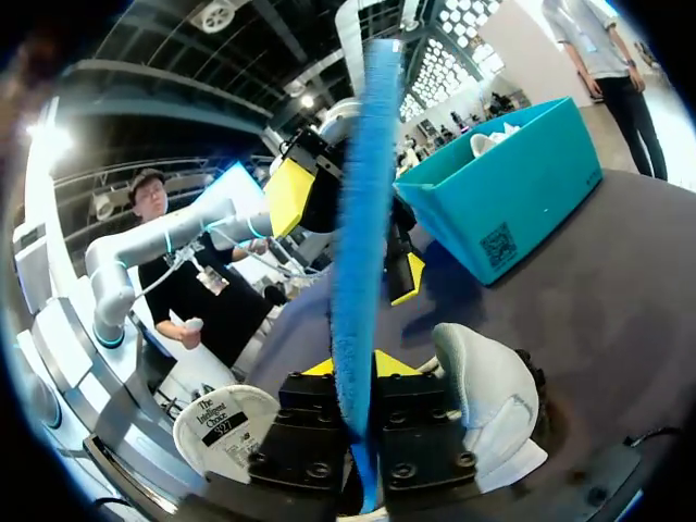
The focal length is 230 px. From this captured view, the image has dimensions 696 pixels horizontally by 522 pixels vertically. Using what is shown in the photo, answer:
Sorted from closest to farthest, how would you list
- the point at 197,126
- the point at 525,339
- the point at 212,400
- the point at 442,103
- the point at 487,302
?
the point at 212,400 → the point at 525,339 → the point at 487,302 → the point at 197,126 → the point at 442,103

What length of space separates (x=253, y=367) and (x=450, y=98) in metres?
8.129

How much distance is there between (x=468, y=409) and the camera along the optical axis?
0.069 meters

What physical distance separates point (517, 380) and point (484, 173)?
20.7 cm

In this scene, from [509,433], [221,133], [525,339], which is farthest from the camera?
[221,133]

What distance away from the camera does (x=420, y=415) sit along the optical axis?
63 mm

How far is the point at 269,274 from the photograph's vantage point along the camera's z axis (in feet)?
12.666

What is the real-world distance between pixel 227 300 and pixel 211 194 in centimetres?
133.4

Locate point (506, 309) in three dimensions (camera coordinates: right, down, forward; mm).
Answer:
(154, 45, 210)

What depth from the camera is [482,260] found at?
0.796 ft

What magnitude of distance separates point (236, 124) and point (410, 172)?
651.9 cm

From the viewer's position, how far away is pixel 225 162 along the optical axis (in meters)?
5.654

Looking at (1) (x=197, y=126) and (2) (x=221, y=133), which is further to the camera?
(2) (x=221, y=133)

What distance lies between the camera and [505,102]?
4.561 metres

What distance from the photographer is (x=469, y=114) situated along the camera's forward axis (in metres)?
5.470

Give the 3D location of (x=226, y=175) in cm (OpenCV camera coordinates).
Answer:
(-117.7, -79.1, 160.6)

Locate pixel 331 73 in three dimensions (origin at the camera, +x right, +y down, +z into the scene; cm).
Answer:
(-96.4, -580.8, 497.7)

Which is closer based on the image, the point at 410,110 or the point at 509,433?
the point at 509,433

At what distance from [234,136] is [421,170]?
23.470 feet

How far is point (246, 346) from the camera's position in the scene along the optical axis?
797 millimetres

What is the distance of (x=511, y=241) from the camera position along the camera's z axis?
0.232m
